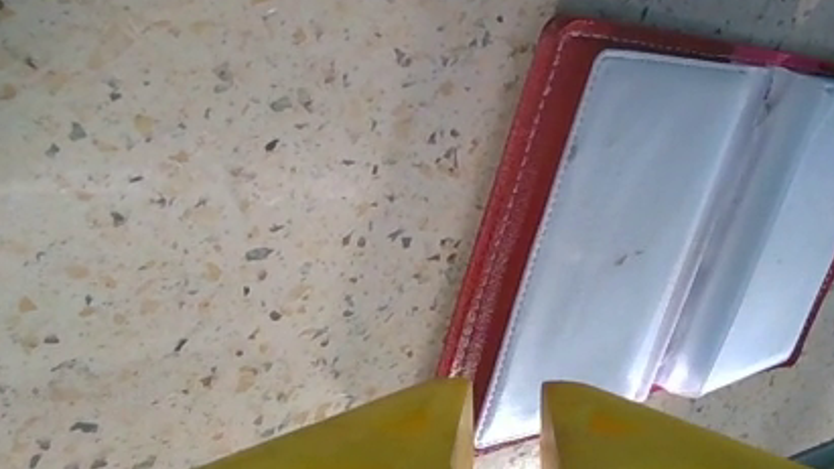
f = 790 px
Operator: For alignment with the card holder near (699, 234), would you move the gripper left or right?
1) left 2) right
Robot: 2) right
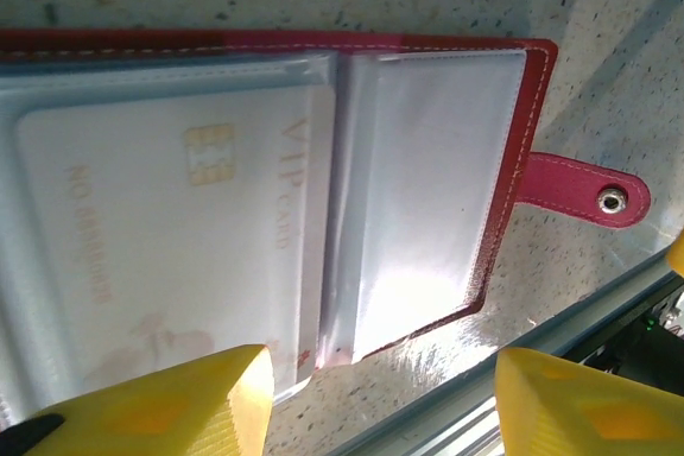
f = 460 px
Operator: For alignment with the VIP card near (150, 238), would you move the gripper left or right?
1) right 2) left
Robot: 2) left
